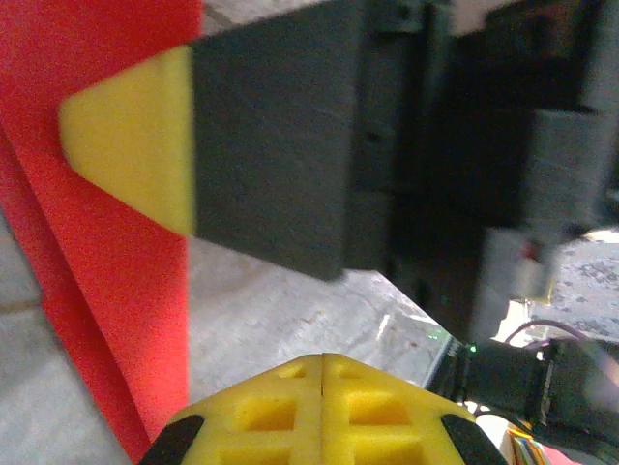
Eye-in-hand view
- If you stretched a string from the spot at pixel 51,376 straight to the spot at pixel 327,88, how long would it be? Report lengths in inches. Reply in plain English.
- The distance of the spot at pixel 51,376 from the spot at pixel 327,88 is about 3.8 in.
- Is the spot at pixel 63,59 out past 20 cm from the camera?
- nope
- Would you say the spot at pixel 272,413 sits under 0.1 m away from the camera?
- yep
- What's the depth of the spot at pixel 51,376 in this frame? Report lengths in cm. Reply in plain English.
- In camera coordinates, the spot at pixel 51,376 has a depth of 9.6 cm.
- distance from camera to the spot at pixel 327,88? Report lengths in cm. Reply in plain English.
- Seen from the camera, the spot at pixel 327,88 lies at a depth of 7.1 cm.
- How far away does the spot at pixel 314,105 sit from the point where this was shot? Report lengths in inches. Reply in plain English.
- The z-distance from the camera to the spot at pixel 314,105 is 2.8 in.
